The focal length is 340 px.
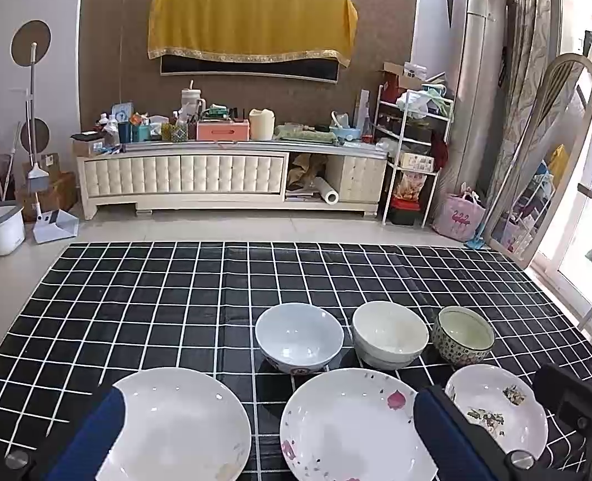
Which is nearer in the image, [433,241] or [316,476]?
[316,476]

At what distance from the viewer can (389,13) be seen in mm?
1796

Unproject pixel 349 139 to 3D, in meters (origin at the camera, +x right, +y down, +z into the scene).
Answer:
(0.330, -0.612, 1.991)

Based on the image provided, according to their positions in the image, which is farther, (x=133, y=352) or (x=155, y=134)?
(x=155, y=134)

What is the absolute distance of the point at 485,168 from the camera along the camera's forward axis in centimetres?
201.0

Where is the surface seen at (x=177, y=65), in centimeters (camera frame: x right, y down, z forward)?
(-64.8, -102.5, 169.1)

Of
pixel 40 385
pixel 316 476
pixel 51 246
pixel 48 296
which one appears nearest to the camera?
pixel 316 476

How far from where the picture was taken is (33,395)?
308 millimetres

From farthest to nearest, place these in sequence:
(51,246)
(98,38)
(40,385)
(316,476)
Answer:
(98,38) > (51,246) > (40,385) > (316,476)

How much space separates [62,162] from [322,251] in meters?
1.965

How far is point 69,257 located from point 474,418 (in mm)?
781

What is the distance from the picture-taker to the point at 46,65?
1.492 meters

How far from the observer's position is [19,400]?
29.4 cm

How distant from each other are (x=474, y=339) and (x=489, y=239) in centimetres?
186.9

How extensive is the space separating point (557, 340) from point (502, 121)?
183.7 centimetres

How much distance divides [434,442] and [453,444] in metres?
0.011

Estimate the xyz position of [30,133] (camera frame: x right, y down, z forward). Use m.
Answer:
(-1.290, -0.591, 1.258)

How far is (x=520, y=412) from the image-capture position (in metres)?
0.368

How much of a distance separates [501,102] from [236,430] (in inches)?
92.40

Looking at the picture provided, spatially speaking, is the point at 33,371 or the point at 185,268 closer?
the point at 33,371

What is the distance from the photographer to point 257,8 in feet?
5.259

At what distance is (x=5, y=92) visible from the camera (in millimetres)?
1451

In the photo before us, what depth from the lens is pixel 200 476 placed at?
27.1cm
